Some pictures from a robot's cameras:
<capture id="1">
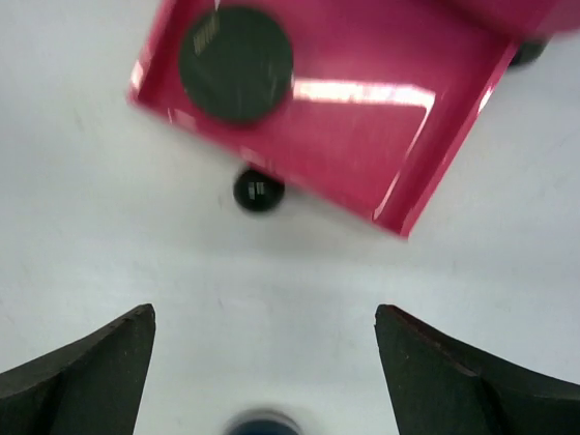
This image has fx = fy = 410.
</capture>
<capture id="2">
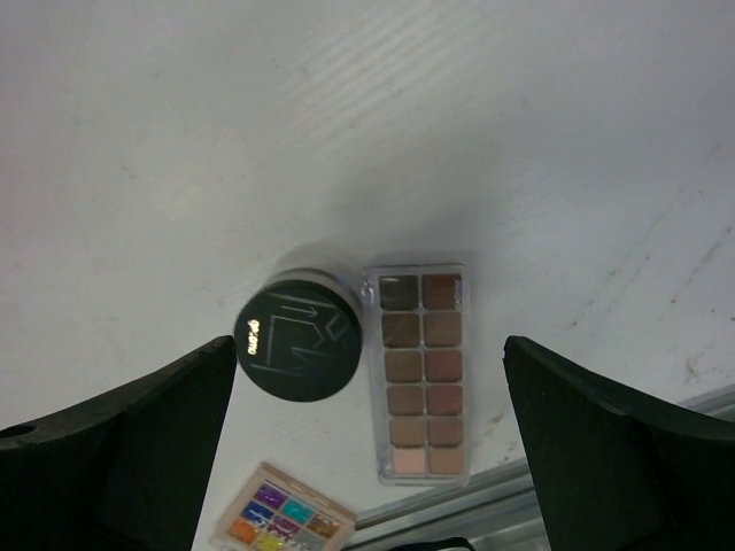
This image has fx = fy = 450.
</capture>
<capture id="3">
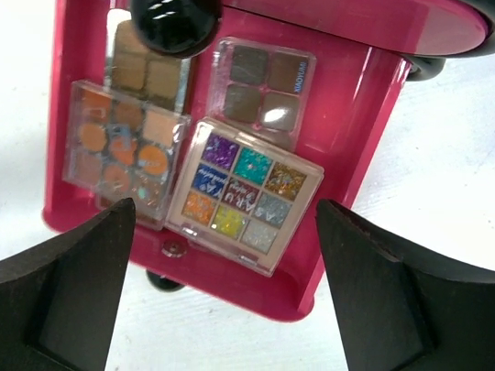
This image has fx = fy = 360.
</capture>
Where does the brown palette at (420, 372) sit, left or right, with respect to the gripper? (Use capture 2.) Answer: right
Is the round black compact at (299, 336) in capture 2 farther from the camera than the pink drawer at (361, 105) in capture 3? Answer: Yes.
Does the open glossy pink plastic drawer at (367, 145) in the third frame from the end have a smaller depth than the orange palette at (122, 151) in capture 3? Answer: No.
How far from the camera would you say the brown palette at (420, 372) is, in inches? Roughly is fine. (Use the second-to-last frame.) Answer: 9
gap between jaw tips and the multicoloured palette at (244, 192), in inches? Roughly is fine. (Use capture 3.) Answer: 2
